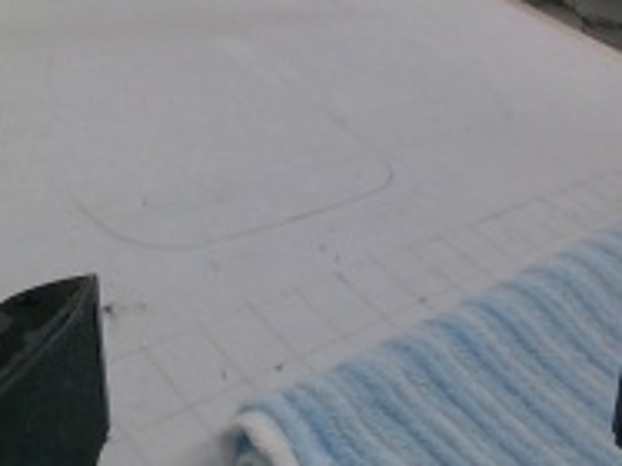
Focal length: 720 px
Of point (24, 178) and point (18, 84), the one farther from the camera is point (18, 84).
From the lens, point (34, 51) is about 33.1 cm away.
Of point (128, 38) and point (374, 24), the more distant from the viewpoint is point (374, 24).
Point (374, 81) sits 40.8 cm from the camera.
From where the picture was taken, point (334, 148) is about 32.9 cm away.
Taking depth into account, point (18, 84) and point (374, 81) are 19.1 cm apart.
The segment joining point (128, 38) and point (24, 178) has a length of 14.2 cm.
